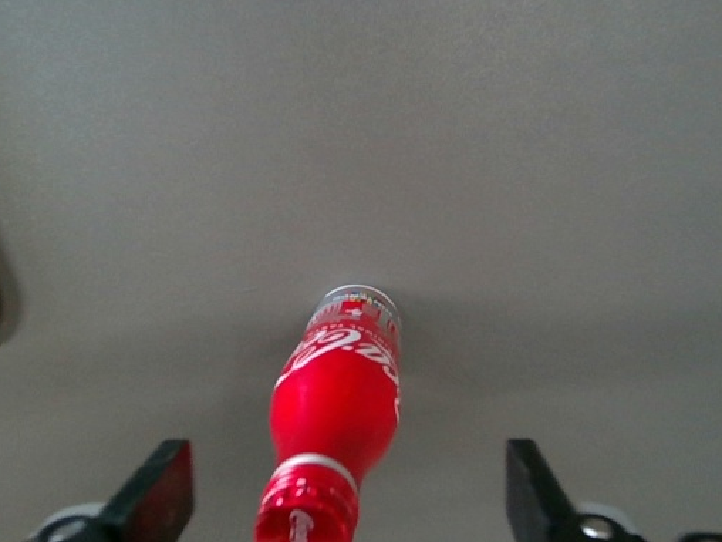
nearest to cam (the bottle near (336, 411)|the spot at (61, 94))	The bottle near (336, 411).
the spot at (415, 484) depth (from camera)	33.7 cm.
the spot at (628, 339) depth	31.2 cm.
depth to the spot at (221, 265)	31.5 cm.
